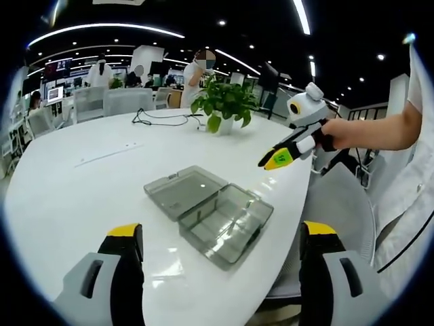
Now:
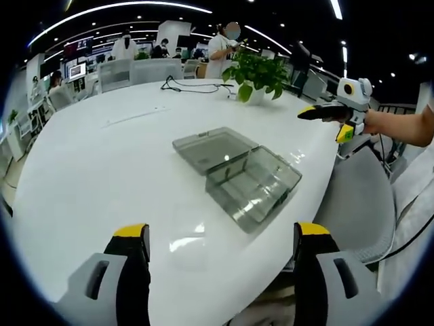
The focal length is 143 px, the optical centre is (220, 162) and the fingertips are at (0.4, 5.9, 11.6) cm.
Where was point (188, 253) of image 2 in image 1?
[172, 293]
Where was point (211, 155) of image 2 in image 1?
[182, 198]
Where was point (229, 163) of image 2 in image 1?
[199, 206]
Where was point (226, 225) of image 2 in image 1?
[203, 265]
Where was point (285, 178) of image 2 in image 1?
[257, 213]
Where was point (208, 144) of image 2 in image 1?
[179, 185]
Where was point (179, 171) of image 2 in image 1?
[152, 217]
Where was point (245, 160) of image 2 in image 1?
[215, 200]
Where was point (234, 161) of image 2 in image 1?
[205, 204]
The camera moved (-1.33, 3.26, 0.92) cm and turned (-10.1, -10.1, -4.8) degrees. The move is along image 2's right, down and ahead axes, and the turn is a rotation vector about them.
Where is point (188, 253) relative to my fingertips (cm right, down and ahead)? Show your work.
In image 1: (172, 293)
Lens distortion: too large to triangulate
Estimated depth ~ 16.1 cm
Right of the camera ~ -4.2 cm
Down from the camera ~ 12.3 cm
From the fingertips = (right, down, depth) - fingertips = (-4.2, 12.3, 16.1) - (0.4, 5.9, 11.6) = (-4.6, 6.4, 4.5) cm
If I closed now, would that point be between the fingertips? no
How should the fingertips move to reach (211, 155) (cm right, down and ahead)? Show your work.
In image 1: (182, 198)
Lens distortion: too large to triangulate
Estimated depth ~ 28.5 cm
Right of the camera ~ -1.6 cm
Down from the camera ~ -1.4 cm
From the fingertips = (right, down, depth) - fingertips = (-1.6, -1.4, 28.5) - (0.4, 5.9, 11.6) = (-2.0, -7.3, 16.9) cm
If I closed now, would that point be between the fingertips? no
